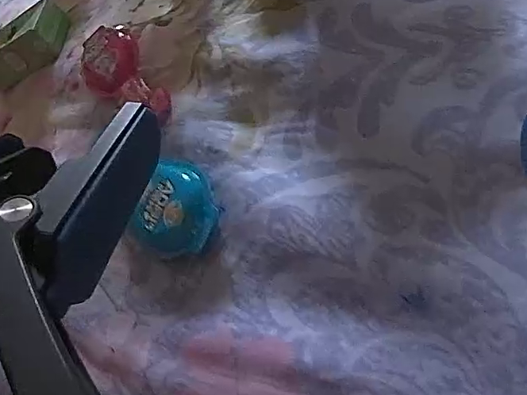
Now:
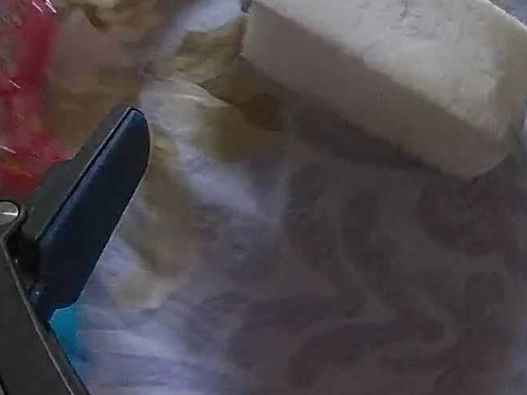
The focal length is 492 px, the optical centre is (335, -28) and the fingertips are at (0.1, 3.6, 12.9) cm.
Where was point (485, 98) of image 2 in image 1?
out of view
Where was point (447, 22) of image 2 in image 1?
out of view
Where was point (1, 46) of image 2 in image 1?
[100, 61]
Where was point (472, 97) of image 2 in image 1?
out of view
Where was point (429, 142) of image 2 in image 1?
out of view
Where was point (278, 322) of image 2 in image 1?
[338, 105]
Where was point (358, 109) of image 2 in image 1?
out of view
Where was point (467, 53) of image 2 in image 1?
out of view
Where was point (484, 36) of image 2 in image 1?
out of view
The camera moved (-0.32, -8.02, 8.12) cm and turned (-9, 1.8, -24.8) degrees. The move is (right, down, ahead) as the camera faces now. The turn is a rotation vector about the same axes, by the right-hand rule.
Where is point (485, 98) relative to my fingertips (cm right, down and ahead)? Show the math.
Match in image 1: out of view, so can't triangulate
Estimated depth: about 11.9 cm
Right of the camera: about 3.8 cm
Down from the camera: about 3.2 cm
Offset = (right, down, depth) - fingertips = (3.8, 3.2, 11.9) - (0.1, 3.6, 12.9) = (3.7, -0.4, -1.0) cm
Is that point where the fingertips would close? maybe
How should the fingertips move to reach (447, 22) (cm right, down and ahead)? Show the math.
Match in image 1: out of view, so can't triangulate
Estimated depth: about 13.0 cm
Right of the camera = (x - centre x) * depth / focal length = (447 - 335) * 13.0 / 492 = 3.0 cm
Down from the camera = (y - centre y) * depth / focal length = (22 - (-28)) * 13.0 / 492 = 1.3 cm
Offset = (right, down, depth) - fingertips = (3.0, 1.3, 13.0) - (0.1, 3.6, 12.9) = (2.9, -2.3, 0.1) cm
Is that point where the fingertips would close? no
